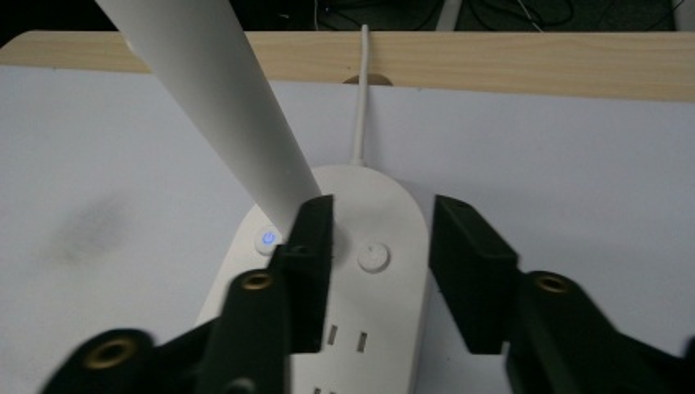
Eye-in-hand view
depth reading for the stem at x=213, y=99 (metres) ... 0.081
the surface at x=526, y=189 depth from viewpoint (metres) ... 0.195
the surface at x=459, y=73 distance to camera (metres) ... 0.281
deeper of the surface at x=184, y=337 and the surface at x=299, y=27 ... surface at x=299, y=27
